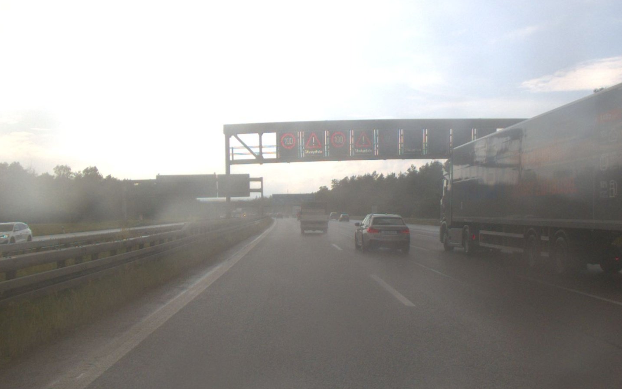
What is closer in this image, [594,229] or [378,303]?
[378,303]

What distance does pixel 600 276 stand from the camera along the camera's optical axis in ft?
42.1

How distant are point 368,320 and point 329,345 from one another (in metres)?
1.95

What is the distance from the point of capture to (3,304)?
25.6 feet

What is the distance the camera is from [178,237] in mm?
22075

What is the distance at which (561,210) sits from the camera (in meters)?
17.0

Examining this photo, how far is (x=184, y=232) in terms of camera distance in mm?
22517

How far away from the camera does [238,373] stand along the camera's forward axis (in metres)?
6.60

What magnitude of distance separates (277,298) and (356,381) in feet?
20.3

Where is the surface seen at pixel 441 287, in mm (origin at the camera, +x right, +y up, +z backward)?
(2692, -1830, -14405)

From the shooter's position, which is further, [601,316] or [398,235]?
[398,235]

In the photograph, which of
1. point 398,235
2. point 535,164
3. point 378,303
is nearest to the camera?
point 378,303

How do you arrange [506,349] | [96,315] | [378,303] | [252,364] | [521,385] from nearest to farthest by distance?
[521,385] → [252,364] → [506,349] → [96,315] → [378,303]

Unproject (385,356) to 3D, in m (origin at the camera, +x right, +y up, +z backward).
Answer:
(0.80, -1.65, -7.46)

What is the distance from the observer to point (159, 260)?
1760cm

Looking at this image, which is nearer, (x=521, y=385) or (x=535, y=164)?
(x=521, y=385)

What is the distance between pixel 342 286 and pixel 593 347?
721 centimetres

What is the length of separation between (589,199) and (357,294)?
15.2 feet

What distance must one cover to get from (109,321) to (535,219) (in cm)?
1262

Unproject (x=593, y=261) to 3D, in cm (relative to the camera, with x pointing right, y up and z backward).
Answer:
(626, -141, -1545)

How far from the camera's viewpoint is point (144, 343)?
26.7ft

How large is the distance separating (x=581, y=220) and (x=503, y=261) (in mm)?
8227

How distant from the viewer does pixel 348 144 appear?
53.4m
